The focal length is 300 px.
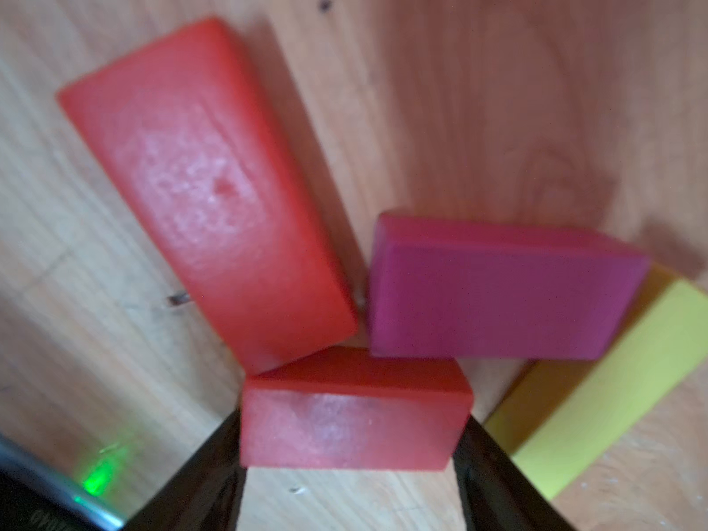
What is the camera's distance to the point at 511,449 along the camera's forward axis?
95 mm

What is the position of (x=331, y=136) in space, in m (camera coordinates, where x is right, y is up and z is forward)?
(-0.005, 0.026, 0.063)

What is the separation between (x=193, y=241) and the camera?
0.056 meters

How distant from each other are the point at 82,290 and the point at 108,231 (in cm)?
1.7

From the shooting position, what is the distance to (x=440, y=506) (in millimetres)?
125

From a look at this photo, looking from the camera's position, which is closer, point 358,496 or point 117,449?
point 117,449

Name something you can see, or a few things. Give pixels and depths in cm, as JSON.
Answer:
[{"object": "magenta block", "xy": [503, 289], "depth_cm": 6.8}, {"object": "small red block", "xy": [355, 432], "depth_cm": 7.9}, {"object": "yellow bar", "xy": [617, 385], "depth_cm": 8.7}, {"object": "longer red block", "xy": [203, 183], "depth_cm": 5.2}]

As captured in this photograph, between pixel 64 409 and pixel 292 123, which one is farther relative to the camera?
pixel 64 409

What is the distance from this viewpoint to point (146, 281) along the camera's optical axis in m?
0.072

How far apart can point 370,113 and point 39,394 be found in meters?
0.114

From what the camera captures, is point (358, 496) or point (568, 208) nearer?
point (568, 208)

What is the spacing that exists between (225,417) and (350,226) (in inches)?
2.73

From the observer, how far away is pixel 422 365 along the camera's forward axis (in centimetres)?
8.5

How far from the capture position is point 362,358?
3.29 inches

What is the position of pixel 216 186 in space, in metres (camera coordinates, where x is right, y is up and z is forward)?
(-0.025, 0.013, 0.053)

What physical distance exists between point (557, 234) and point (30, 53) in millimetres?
114

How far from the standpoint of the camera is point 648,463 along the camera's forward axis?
12.7 centimetres

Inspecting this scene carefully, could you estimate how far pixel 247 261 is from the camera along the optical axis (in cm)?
5.9
